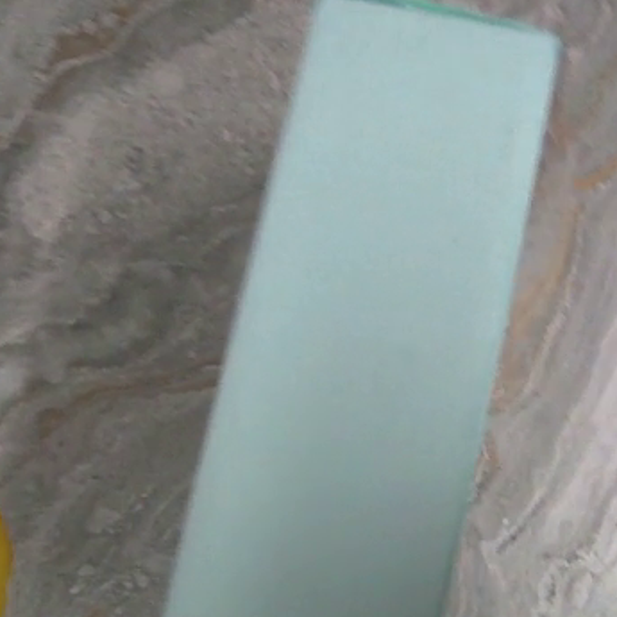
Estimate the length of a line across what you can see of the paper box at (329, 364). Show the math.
Physical size ≈ 4.0 cm
Edge pixels: (227, 341), (489, 401)
Apparent size = sqrt((489 - 227)^2 + (401 - 341)^2) = 269 px
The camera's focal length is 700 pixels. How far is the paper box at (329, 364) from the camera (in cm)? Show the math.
Depth = focal length * physical size / apparent size = 700 * 4.0 / 269 = 10.4 cm
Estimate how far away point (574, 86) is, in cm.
21.7
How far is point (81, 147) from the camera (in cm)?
22.4
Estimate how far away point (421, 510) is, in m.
0.102
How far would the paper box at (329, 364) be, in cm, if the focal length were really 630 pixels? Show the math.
Depth = focal length * physical size / apparent size = 630 * 4.0 / 269 = 9.4 cm
